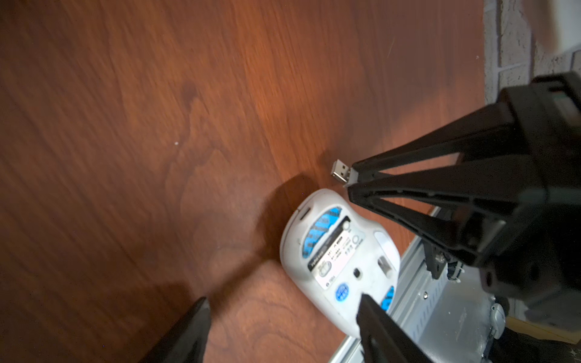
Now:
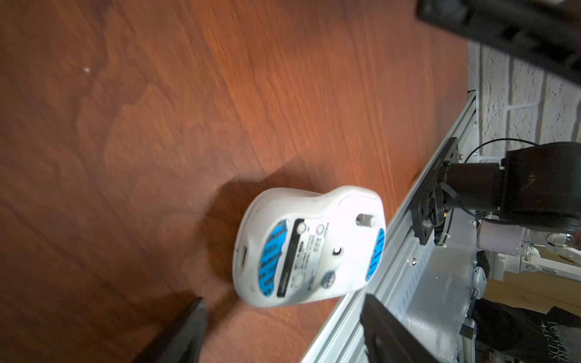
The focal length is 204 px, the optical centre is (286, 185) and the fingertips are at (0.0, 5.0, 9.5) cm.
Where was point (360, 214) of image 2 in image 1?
[382, 256]
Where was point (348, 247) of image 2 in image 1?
[366, 277]
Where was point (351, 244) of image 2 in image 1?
[369, 276]
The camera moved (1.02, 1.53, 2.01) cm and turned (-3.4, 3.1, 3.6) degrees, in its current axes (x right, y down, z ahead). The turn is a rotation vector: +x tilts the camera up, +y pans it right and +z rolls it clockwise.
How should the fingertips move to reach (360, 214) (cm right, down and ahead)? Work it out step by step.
Match in image 1: (382, 256)
Lens distortion: small, but non-square pixels can throw off triangulation
Estimated depth ≈ 11.2 cm
Right of the camera = (x − centre x) × depth / focal length = (360 − 286) × 11.2 / 204 = 4.1 cm
Down from the camera = (y − centre y) × depth / focal length = (214 − 185) × 11.2 / 204 = 1.6 cm
From the fingertips = (right, down, depth) − fingertips = (4.1, 1.6, 11.2) − (0.0, 5.0, 9.5) = (4.1, -3.4, 1.7) cm
Would the fingertips close on that exact spot? no
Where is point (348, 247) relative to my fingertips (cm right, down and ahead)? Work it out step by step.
Match in image 1: (366, 277)
Lens distortion: small, but non-square pixels can throw off triangulation
Estimated depth ≈ 11.0 cm
Right of the camera = (x − centre x) × depth / focal length = (348 − 286) × 11.0 / 204 = 3.3 cm
Down from the camera = (y − centre y) × depth / focal length = (247 − 185) × 11.0 / 204 = 3.3 cm
From the fingertips = (right, down, depth) − fingertips = (3.3, 3.3, 11.0) − (0.0, 5.0, 9.5) = (3.3, -1.7, 1.5) cm
Would the fingertips close on that exact spot? no
